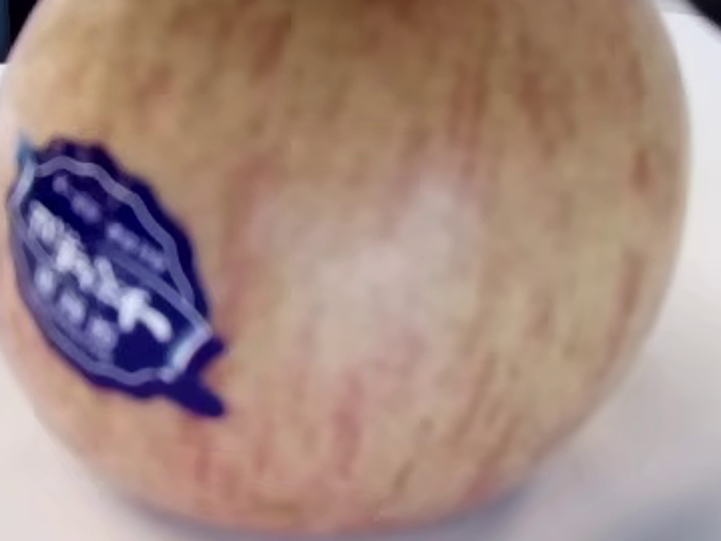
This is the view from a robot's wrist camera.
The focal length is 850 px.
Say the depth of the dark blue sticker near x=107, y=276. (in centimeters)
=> 6.9
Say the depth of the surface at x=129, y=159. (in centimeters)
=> 6.7
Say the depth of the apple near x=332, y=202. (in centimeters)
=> 6.5
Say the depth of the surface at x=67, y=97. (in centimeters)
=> 7.0
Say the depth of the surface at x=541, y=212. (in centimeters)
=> 6.9
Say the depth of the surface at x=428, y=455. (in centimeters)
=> 7.5
